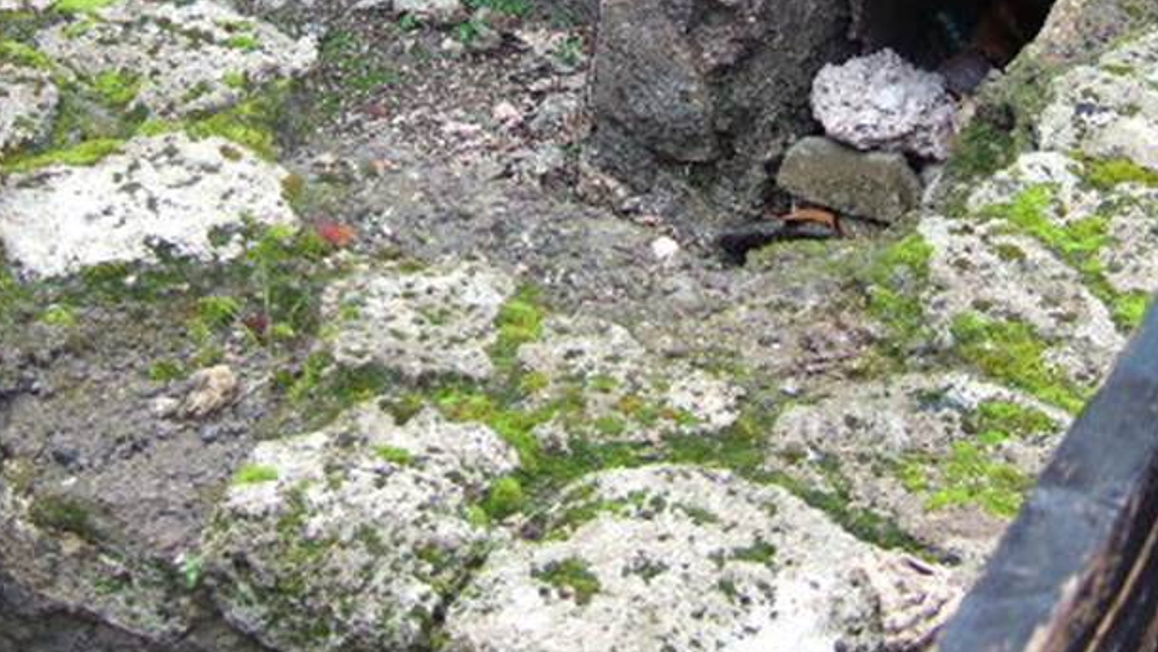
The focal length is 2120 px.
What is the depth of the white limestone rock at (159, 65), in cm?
234.0
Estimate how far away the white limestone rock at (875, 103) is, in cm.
359.2
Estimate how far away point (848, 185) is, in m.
3.580
